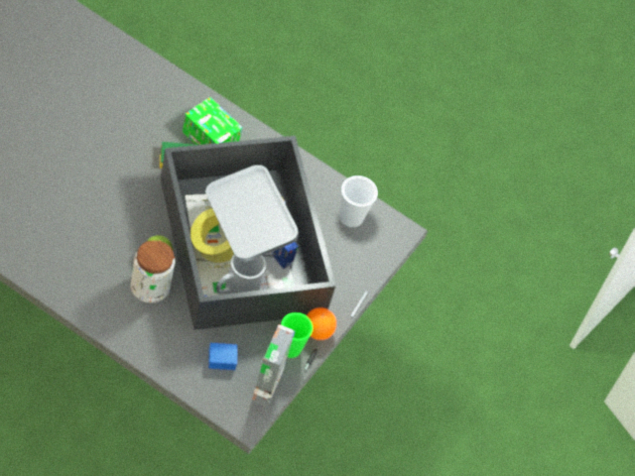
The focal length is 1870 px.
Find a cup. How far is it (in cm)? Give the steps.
Pixel: (356, 200)
Endpoints: (343, 222), (365, 178)
Apparent size = sqrt((365 - 343)**2 + (222 - 178)**2) = 49 px
Physical size ~ 11.4 cm
Depth = focal length * physical size / apparent size = 1870 * 11.4 / 49 = 435.1 cm
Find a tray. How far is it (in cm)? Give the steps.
Pixel: (251, 213)
Endpoints: (221, 227), (281, 198)
Apparent size = sqrt((281 - 221)**2 + (227 - 198)**2) = 67 px
Physical size ~ 14.7 cm
Depth = focal length * physical size / apparent size = 1870 * 14.7 / 67 = 410.3 cm
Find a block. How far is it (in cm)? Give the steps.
Pixel: (222, 356)
Endpoints: (208, 356), (236, 356)
Apparent size = 236 - 208 = 28 px
Physical size ~ 5.9 cm
Depth = focal length * physical size / apparent size = 1870 * 5.9 / 28 = 394.0 cm
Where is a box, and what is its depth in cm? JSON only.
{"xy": [273, 366], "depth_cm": 383.9}
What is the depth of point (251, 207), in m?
4.119
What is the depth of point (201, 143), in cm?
429.8
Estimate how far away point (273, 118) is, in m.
5.156
